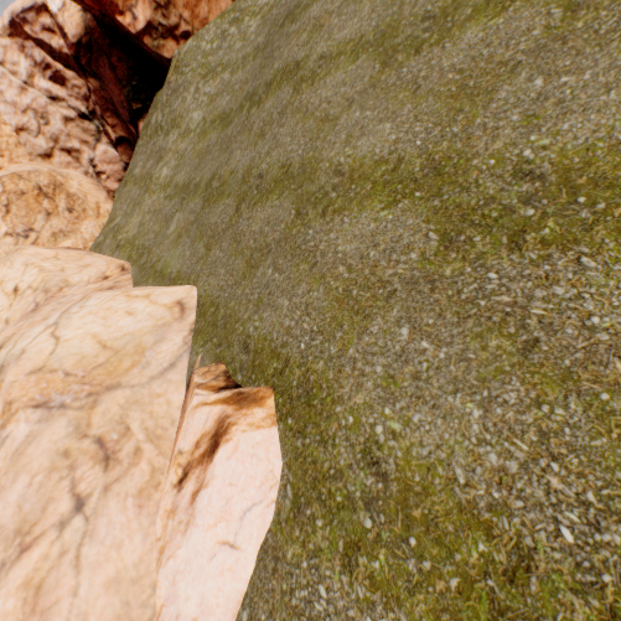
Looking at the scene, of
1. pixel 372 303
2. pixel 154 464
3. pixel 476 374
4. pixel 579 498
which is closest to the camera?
pixel 579 498

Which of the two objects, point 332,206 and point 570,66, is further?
point 332,206

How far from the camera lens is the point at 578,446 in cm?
284

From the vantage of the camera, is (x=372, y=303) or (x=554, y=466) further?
(x=372, y=303)

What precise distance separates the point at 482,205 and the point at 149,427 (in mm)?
6096

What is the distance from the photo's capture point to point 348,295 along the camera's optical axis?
4885 mm

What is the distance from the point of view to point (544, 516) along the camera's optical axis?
9.27 ft

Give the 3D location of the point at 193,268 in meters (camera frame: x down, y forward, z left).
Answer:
(-1.09, 9.90, 3.00)

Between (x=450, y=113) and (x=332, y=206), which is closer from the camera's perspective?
(x=450, y=113)

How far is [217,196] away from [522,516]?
992 cm

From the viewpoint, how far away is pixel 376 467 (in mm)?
3697

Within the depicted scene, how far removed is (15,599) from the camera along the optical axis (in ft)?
17.3

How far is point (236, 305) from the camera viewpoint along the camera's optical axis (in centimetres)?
703

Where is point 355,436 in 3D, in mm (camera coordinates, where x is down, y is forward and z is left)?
(1199, 3954, -412)

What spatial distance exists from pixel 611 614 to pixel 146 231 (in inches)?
668

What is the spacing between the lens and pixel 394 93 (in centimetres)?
618

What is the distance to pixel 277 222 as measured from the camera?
23.3 ft

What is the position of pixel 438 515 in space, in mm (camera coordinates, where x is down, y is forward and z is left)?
(1560, 3262, -967)

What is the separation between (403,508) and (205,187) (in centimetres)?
1129

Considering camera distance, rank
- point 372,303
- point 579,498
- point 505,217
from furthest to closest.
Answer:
point 372,303 → point 505,217 → point 579,498

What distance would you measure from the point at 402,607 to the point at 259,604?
142cm

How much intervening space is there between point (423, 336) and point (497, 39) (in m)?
4.16

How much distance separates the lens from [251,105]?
11.8 m
